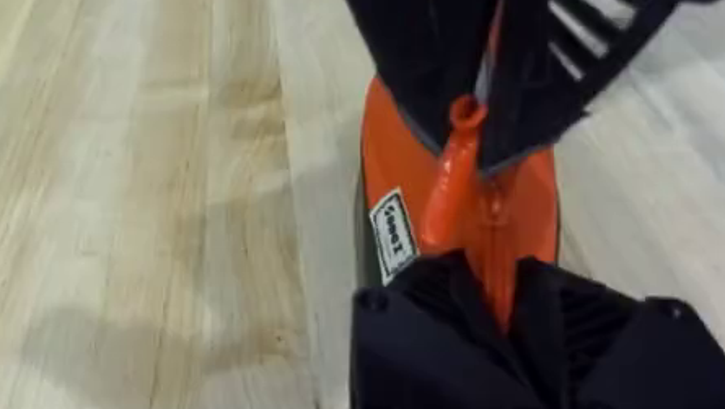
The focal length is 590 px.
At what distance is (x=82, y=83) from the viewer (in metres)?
0.381

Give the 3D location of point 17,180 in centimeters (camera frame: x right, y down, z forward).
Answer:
(-18.9, -1.3, 31.8)

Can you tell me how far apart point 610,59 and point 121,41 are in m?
0.378

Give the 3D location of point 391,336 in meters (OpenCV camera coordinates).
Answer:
(0.007, 0.033, 0.147)

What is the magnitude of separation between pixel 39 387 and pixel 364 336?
16.5 centimetres

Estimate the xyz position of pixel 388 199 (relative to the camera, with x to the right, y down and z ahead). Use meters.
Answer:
(0.009, -0.002, 0.214)

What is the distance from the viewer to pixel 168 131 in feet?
1.143

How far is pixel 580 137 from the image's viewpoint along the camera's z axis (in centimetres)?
35.1

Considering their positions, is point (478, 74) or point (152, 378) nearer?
point (478, 74)

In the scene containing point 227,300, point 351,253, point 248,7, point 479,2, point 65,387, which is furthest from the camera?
point 248,7

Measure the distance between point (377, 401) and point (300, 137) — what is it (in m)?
0.236

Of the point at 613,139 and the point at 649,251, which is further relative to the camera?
the point at 613,139

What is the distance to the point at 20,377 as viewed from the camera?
0.238 metres

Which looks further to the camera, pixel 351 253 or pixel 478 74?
pixel 351 253

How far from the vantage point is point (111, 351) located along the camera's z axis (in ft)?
0.813

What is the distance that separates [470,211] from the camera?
17.1 centimetres

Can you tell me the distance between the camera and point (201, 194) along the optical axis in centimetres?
31.3

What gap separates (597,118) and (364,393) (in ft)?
0.940

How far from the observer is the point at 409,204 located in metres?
0.206

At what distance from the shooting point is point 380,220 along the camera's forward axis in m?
0.217

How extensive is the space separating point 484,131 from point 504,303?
0.057m

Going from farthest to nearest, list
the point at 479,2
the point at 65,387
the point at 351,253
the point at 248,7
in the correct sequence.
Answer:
the point at 248,7 > the point at 351,253 > the point at 65,387 > the point at 479,2

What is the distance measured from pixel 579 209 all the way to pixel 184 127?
0.226 meters
